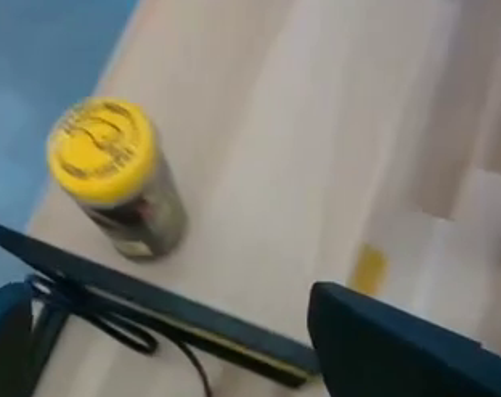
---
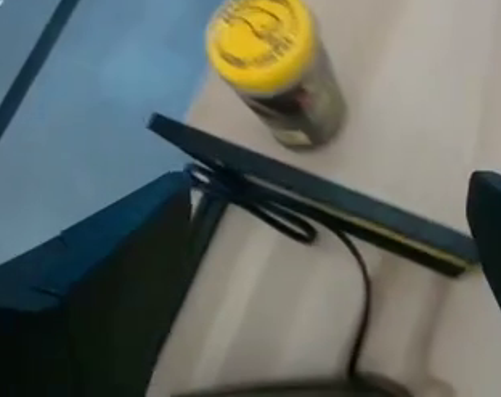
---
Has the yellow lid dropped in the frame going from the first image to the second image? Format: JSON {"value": "no"}
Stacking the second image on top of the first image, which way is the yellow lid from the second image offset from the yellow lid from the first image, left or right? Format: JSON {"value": "right"}
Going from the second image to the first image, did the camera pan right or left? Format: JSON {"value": "right"}
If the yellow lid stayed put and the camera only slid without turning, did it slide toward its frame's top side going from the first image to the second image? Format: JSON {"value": "no"}
